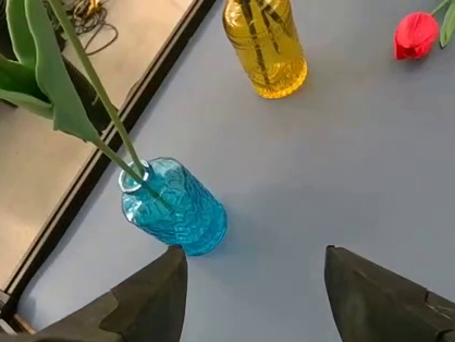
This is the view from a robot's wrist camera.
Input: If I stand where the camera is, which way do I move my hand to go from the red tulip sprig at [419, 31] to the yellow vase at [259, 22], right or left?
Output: left
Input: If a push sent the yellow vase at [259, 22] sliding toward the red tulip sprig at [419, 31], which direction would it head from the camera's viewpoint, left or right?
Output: right
